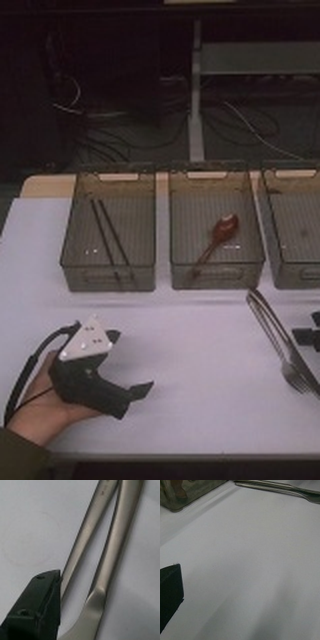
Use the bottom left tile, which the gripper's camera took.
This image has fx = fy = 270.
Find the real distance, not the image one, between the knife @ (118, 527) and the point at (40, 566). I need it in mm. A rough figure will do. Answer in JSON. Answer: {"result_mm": 53}
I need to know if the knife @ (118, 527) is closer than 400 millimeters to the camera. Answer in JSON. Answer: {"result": true}
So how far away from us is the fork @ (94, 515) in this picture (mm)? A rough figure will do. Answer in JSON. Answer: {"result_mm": 168}
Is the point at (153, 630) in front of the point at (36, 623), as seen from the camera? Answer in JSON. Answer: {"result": false}
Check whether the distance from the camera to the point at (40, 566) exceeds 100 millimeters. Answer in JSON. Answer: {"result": true}
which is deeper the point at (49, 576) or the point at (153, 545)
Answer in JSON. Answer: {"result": "point at (153, 545)"}
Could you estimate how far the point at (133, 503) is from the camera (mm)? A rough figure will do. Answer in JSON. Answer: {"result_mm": 165}
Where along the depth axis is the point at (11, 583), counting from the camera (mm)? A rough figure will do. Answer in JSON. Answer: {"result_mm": 163}
